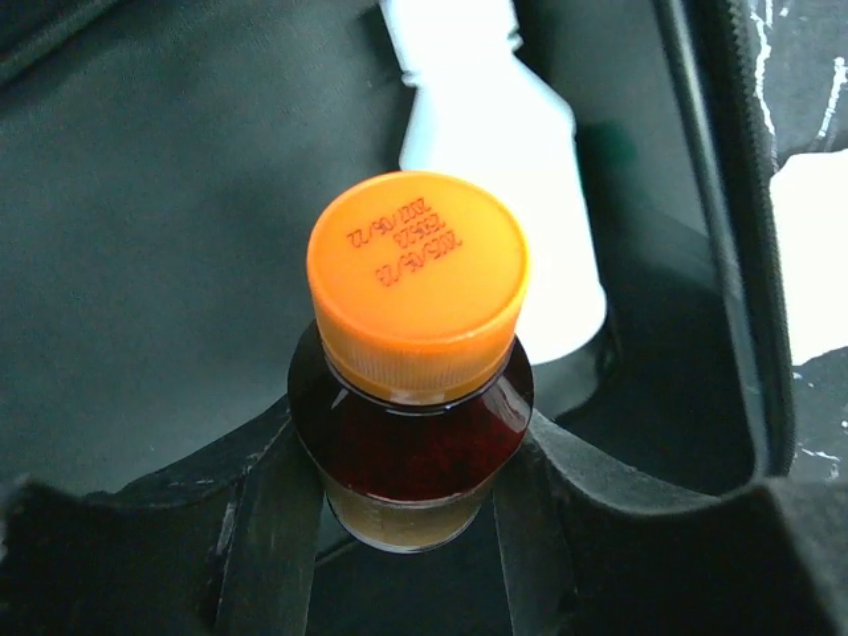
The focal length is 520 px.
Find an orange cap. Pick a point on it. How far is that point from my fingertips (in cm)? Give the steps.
Where the fingertips would meet: pixel (408, 388), depth ~ 14.9 cm
Orange cap: pixel (419, 257), depth ~ 6.3 cm
Ahead = object depth - fingertip depth = 6.3 - 14.9 = -8.6 cm
Right of the fingertips ~ 0.2 cm
Down from the fingertips ~ -2.7 cm
Straight-line distance = sqrt(ahead**2 + right**2 + down**2) = sqrt((-8.6)**2 + 0.2**2 + (-2.7)**2) = 9.0 cm
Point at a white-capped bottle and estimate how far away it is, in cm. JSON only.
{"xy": [490, 126], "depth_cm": 12.3}
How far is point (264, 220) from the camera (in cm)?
16.6
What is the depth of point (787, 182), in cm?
19.9
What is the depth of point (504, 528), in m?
0.115
